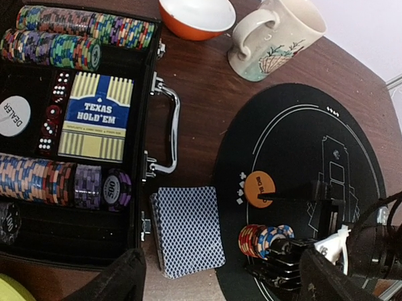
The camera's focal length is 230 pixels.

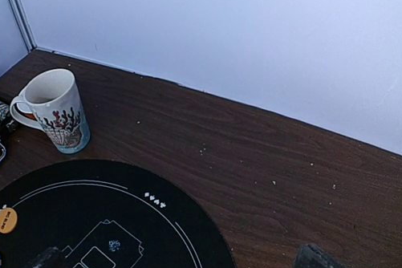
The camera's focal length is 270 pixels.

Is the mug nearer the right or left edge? Left
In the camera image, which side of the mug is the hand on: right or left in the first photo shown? Left
